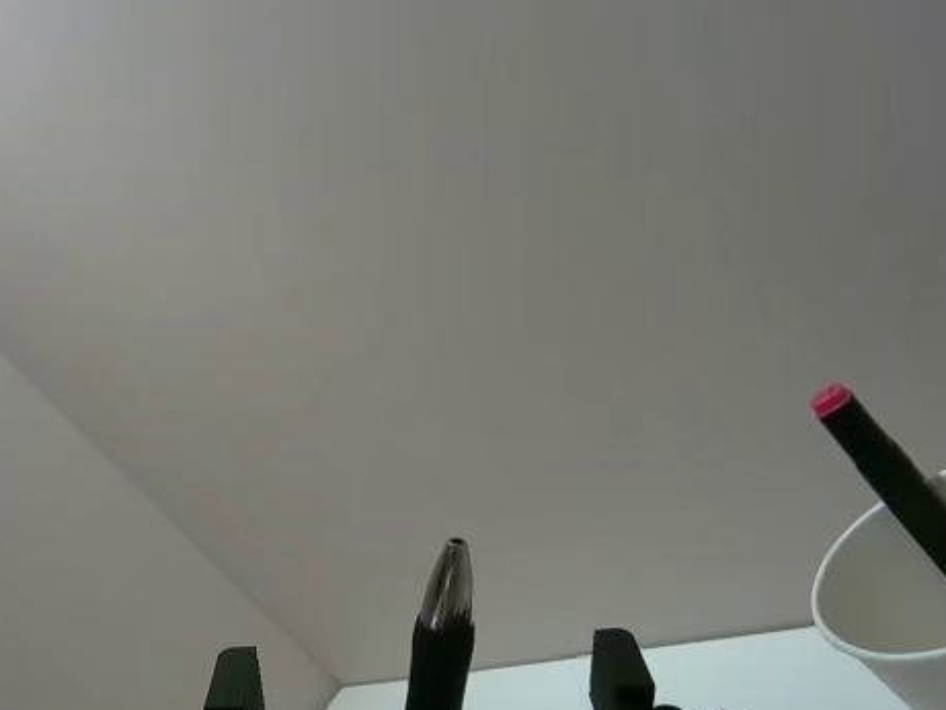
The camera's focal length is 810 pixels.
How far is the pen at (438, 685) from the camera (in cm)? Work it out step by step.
Real size ~ 1.0 cm
Edges: (408, 681), (463, 689)
Apparent size = sqrt((463 - 408)**2 + (689 - 681)**2) = 56 px
Depth = focal length * real size / apparent size = 810 * 1.0 / 56 = 14.5 cm
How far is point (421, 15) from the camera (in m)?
0.340
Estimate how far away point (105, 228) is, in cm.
57.6
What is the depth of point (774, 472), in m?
0.400
